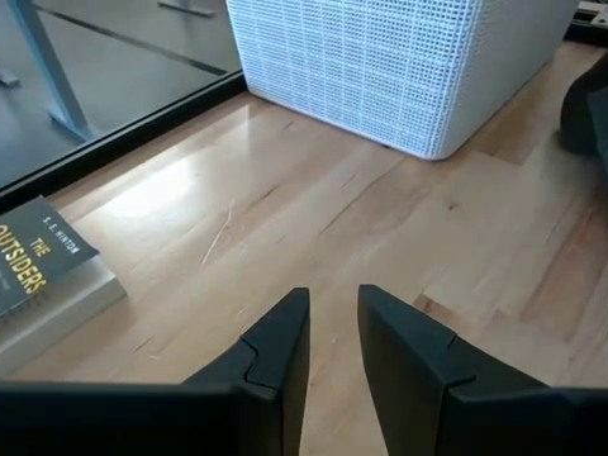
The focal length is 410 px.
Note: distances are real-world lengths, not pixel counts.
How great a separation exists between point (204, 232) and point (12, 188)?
0.19m

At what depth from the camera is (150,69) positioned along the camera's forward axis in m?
2.58

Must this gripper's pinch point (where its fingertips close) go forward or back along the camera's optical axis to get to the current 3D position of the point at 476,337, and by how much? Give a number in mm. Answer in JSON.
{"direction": "forward", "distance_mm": 154}

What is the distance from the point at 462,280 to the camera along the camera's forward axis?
29.7 centimetres

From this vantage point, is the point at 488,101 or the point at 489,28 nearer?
the point at 489,28

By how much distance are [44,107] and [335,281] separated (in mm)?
2854

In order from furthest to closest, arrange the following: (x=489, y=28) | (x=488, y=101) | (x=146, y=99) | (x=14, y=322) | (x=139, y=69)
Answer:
1. (x=139, y=69)
2. (x=146, y=99)
3. (x=488, y=101)
4. (x=489, y=28)
5. (x=14, y=322)

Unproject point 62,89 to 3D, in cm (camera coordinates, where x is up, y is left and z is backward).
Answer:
(76.4, 133.0, -220.6)

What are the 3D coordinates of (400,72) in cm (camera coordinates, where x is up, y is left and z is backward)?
(13.1, -8.2, -34.9)

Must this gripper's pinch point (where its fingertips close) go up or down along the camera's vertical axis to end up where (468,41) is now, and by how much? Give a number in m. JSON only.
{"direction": "up", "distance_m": 0.155}

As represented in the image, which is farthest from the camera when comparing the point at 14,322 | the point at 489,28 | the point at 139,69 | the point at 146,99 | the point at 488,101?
the point at 139,69

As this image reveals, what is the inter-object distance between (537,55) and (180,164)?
0.42m

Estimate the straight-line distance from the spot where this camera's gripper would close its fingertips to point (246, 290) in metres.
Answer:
0.19

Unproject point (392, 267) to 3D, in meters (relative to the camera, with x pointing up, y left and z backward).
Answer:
(-0.030, -0.065, -0.307)

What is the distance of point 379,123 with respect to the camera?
40.1 centimetres

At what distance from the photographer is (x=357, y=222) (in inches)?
13.52

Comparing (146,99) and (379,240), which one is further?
(146,99)

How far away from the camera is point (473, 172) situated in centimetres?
38.8

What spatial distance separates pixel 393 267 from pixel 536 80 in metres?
0.38

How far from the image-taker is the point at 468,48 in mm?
305

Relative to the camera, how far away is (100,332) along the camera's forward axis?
27.2cm

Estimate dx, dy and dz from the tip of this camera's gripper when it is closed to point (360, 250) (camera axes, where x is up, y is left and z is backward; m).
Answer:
(0.003, -0.037, -0.211)

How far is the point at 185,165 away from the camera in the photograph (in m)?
0.41

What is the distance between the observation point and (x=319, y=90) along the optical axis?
425 mm

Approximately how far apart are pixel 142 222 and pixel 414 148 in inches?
10.20

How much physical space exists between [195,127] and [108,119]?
1966mm
